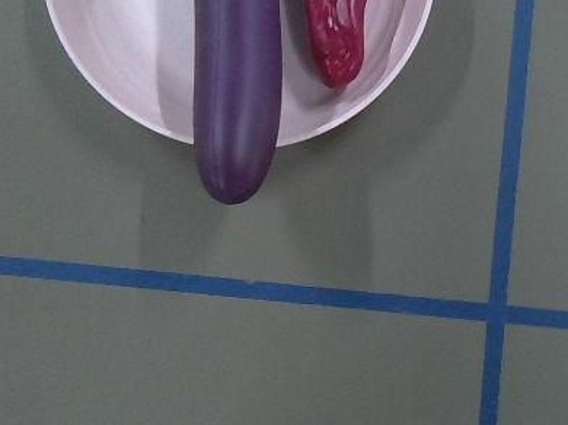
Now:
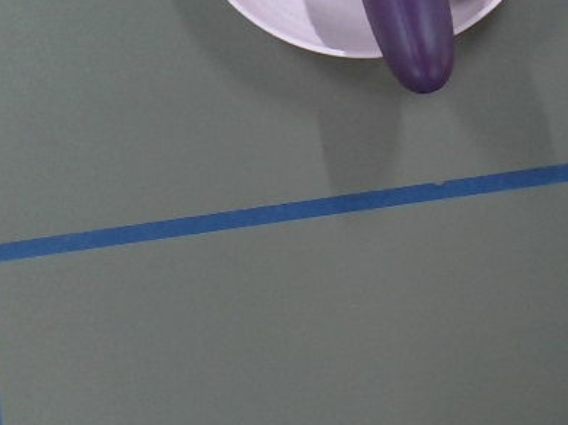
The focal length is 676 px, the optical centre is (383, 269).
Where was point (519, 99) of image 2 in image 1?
[350, 218]
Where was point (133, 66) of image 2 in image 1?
out of view
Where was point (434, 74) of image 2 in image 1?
[237, 188]
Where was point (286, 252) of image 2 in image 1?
[76, 314]
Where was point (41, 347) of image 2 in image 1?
out of view
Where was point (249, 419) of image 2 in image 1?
out of view
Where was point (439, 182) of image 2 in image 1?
[250, 281]
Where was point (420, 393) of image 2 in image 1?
out of view
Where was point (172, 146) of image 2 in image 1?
out of view
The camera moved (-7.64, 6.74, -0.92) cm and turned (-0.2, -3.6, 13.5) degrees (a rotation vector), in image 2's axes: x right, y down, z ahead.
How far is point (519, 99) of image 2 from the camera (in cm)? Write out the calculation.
Match in image 1: (350, 218)
Lens distortion: small
Without the rotation = (350, 218) rotated by (0.2, 3.6, -13.5) degrees = (381, 220)
Parallax in x = 381 - 519 = -138 px
Pixels from centre = 381 - 383 = -2 px
Depth = (focal length × move right - pixels from centre × move ahead) / parallax = (676 × (-7.64) - (-2) × (-0.92)) / (-138) = (-5164.64 - 1.84) / (-138) = -5166.48 / (-138) = 37.4 cm
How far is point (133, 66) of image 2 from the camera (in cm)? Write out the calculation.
Match in image 1: out of view, so can't triangulate
Estimated depth ≈ 38.8 cm
